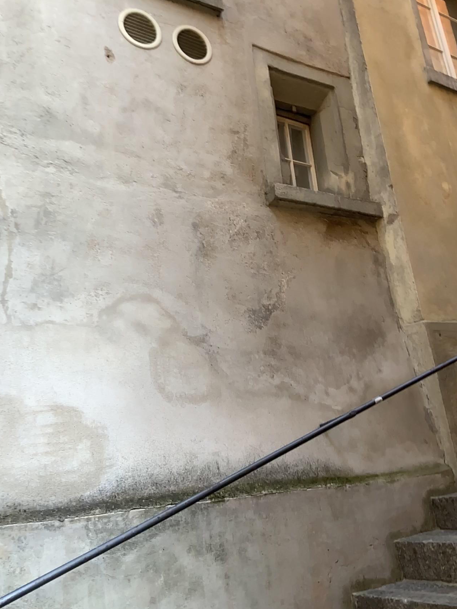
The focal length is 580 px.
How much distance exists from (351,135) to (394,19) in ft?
3.94

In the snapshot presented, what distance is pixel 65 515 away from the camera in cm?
207

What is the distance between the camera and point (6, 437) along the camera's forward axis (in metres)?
2.13

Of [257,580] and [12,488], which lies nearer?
[12,488]

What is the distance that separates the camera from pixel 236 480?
8.01 feet

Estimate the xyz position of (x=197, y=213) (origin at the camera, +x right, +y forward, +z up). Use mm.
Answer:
(-160, 3027, 478)

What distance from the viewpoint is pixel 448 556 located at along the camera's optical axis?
8.03ft

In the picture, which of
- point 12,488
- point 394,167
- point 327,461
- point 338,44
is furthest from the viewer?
point 338,44

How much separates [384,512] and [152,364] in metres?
1.29

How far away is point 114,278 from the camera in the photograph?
2642 mm

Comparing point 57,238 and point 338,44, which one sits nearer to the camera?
point 57,238

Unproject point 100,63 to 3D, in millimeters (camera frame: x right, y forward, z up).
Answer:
(-662, 2973, 1256)

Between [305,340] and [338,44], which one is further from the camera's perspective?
[338,44]

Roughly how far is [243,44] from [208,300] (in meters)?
1.75

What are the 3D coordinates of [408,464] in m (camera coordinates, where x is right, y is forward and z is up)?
(0.91, 2.93, -0.81)

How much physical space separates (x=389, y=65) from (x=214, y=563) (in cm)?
346

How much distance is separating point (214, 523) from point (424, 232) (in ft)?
7.45

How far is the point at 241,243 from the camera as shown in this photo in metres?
3.10

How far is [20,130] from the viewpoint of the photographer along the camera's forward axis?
8.64ft

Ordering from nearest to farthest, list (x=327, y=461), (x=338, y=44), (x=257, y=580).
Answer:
(x=257, y=580), (x=327, y=461), (x=338, y=44)

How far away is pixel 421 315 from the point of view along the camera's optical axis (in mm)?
3379

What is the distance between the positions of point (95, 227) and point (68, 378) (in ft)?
2.45

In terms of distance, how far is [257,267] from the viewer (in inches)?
122
